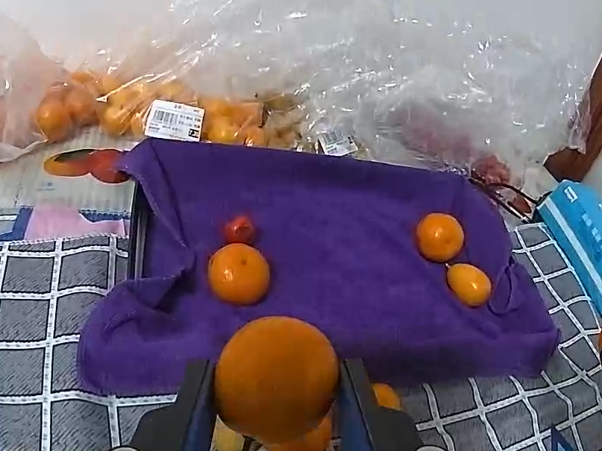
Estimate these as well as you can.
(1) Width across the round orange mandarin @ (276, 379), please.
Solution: 2.9cm
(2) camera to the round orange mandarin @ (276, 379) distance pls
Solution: 10.4cm
